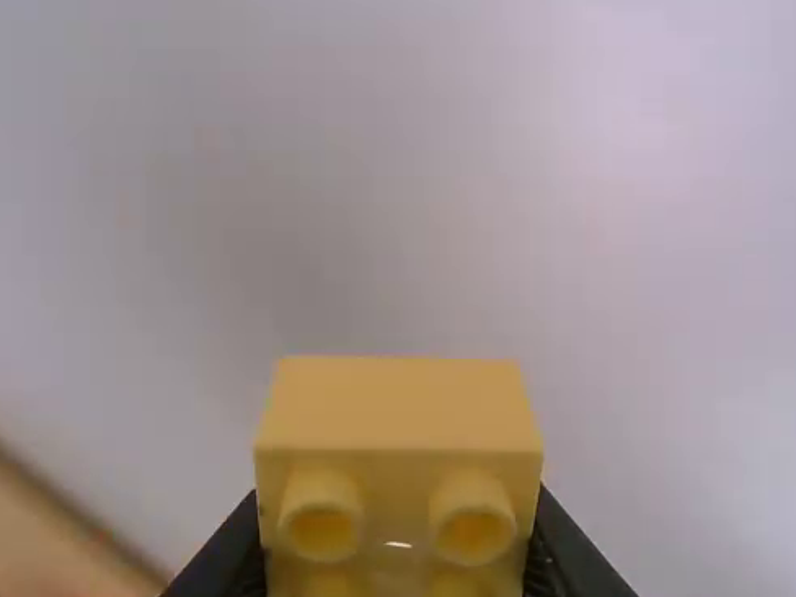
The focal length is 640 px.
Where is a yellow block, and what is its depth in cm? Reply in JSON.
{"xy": [397, 464], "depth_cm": 7.4}
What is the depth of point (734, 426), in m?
0.180
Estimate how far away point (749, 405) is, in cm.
17.7
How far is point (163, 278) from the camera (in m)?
0.185
